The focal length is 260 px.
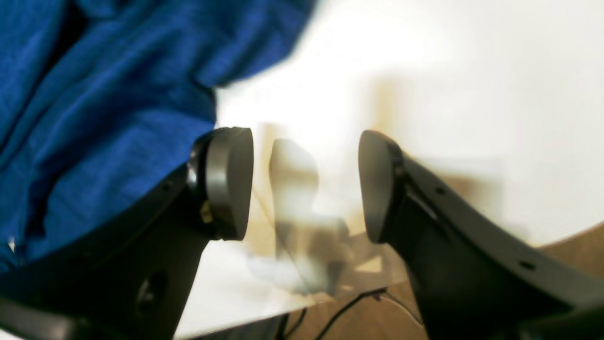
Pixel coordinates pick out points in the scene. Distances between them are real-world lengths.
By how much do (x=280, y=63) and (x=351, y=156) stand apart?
58mm

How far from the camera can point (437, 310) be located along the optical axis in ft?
0.228

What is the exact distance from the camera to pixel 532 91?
0.102 meters

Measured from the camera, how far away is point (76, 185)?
181 mm

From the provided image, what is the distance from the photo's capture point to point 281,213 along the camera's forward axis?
5.85 inches

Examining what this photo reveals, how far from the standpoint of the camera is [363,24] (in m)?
0.114

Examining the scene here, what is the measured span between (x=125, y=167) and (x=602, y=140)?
0.244 m

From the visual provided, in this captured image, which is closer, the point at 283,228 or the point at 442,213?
the point at 442,213

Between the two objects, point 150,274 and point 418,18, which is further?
point 418,18

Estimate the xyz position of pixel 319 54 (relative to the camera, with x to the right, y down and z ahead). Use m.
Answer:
(0.008, -0.055, 0.122)

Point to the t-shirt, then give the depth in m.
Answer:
(94, 104), 0.150 m

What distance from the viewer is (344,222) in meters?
0.139

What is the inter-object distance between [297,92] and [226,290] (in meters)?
0.137

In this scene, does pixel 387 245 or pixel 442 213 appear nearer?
pixel 442 213

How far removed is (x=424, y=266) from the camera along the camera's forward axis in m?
0.073

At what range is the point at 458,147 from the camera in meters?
0.114

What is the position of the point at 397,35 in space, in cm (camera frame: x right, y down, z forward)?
(4.1, -5.8, 11.1)
